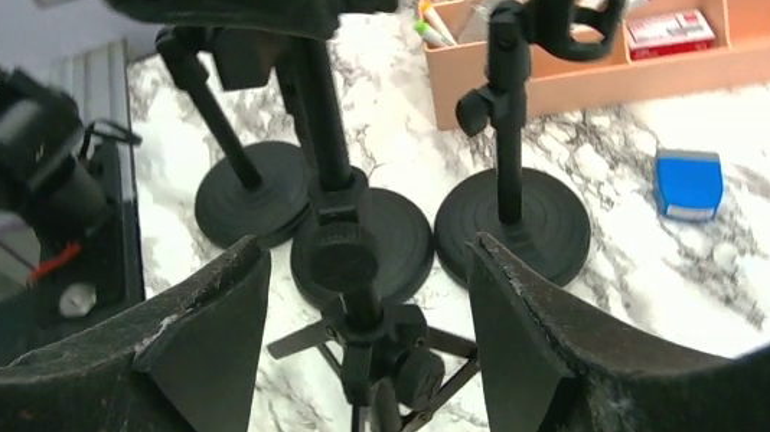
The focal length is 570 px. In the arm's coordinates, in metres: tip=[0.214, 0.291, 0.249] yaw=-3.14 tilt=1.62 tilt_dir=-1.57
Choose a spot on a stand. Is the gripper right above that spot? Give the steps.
Stand: at (388, 369)
Spot straight below the gripper: (404, 377)
Error right in the picture ≈ -0.005 m
Error up in the picture ≈ 0.002 m
Picture right, in the arm's axes = (cos(yaw), sin(yaw)) = (cos(-3.14), sin(-3.14)) = (-1.000, -0.002)
Picture up, in the arm's axes = (-sin(yaw), cos(yaw)) = (0.002, -1.000)
Move = error right * picture right + error up * picture up = -0.005 * (-1.000, -0.002) + 0.002 * (0.002, -1.000) = (0.005, -0.002) m
Target = tip + move = (0.214, 0.291) + (0.005, -0.002) = (0.219, 0.289) m
Length of the move = sqrt(0.005^2 + (-0.002)^2) = 0.005 m
Lined up (within 0.02 m)? 0.005 < 0.02, so yes
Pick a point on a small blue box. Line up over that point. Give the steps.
Small blue box: at (687, 176)
Spot straight below the gripper: (404, 377)
Error right in the picture ≈ 0.193 m
Error up in the picture ≈ 0.187 m
Picture right, in the arm's axes = (cos(yaw), sin(yaw)) = (cos(-3.14), sin(-3.14)) = (-1.000, -0.002)
Picture up, in the arm's axes = (-sin(yaw), cos(yaw)) = (0.002, -1.000)
Move = error right * picture right + error up * picture up = 0.193 * (-1.000, -0.002) + 0.187 * (0.002, -1.000) = (-0.193, -0.187) m
Target = tip + move = (0.214, 0.291) + (-0.193, -0.187) = (0.021, 0.104) m
Length of the move = sqrt((-0.193)^2 + (-0.187)^2) = 0.269 m
Lined up to begin with (within 0.02 m)? 0.269 >= 0.02, so no
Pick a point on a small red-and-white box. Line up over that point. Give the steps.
Small red-and-white box: at (679, 32)
Spot straight below the gripper: (404, 377)
Error right in the picture ≈ 0.230 m
Error up in the picture ≈ 0.323 m
Picture right, in the arm's axes = (cos(yaw), sin(yaw)) = (cos(-3.14), sin(-3.14)) = (-1.000, -0.002)
Picture up, in the arm's axes = (-sin(yaw), cos(yaw)) = (0.002, -1.000)
Move = error right * picture right + error up * picture up = 0.230 * (-1.000, -0.002) + 0.323 * (0.002, -1.000) = (-0.229, -0.323) m
Target = tip + move = (0.214, 0.291) + (-0.229, -0.323) = (-0.015, -0.032) m
Length of the move = sqrt((-0.229)^2 + (-0.323)^2) = 0.396 m
Lined up to begin with (within 0.02 m)? 0.396 >= 0.02, so no
